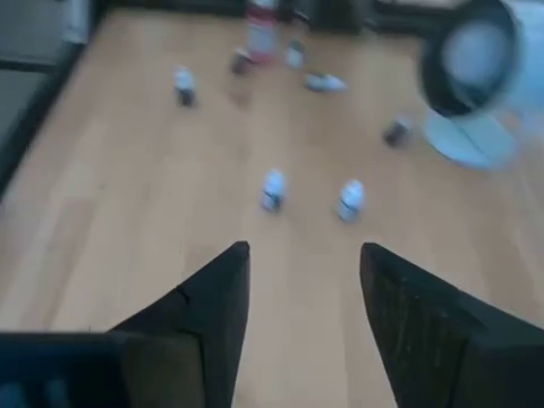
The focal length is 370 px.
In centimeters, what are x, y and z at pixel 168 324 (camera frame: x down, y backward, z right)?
(2.0, -6.1, -1.7)

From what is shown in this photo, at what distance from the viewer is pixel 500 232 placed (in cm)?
38.4

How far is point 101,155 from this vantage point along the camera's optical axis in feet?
1.302

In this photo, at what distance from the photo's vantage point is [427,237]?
373 mm

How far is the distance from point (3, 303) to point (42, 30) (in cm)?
201.4

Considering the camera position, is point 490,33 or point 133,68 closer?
point 490,33

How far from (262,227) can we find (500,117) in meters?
0.365

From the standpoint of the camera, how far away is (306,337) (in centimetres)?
30.6

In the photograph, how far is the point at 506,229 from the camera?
38.7 cm

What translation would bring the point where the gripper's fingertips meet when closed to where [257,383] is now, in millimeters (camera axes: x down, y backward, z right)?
(120, -173, -21)

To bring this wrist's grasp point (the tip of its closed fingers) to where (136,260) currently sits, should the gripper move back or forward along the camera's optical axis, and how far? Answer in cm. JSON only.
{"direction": "forward", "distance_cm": 22.3}

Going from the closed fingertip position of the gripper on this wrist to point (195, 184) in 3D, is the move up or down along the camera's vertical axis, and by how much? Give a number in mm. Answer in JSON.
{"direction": "up", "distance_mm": 39}

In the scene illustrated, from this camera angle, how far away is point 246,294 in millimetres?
99

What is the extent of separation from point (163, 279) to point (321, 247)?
0.148m

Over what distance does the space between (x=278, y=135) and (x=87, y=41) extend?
31.6 cm

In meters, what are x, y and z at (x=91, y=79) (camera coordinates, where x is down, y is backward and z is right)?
(-0.160, -0.469, -0.233)

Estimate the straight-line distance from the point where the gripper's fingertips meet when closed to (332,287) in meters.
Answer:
0.236

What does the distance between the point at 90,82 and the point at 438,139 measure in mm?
442

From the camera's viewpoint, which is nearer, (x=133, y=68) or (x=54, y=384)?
(x=54, y=384)

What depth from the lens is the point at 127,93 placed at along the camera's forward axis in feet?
1.504

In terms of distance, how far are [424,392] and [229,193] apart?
324mm

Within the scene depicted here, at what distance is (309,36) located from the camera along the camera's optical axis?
0.570 meters

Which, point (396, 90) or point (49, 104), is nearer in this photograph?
point (49, 104)

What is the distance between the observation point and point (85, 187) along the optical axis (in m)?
0.372

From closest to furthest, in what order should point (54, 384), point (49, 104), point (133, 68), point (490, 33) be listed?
1. point (54, 384)
2. point (490, 33)
3. point (49, 104)
4. point (133, 68)

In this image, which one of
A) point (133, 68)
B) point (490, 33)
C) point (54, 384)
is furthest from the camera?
point (133, 68)

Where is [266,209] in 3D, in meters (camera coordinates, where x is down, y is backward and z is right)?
(0.005, -0.376, -0.005)
